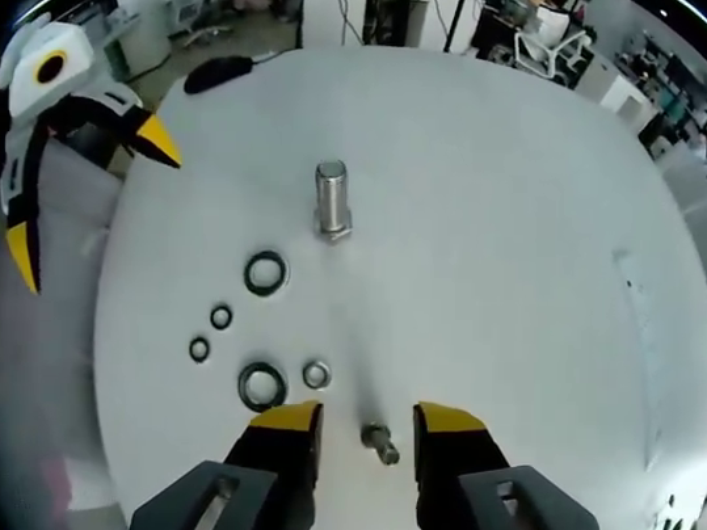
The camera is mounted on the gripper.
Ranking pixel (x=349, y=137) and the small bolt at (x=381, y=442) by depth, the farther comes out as pixel (x=349, y=137).
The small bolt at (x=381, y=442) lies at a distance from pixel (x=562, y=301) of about 20.3 cm.
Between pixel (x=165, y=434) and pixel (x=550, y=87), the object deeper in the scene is pixel (x=550, y=87).
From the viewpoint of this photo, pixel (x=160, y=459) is 13.3 cm away.
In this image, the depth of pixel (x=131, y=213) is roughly 21.8 cm.
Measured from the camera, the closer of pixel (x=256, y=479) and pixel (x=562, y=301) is pixel (x=256, y=479).
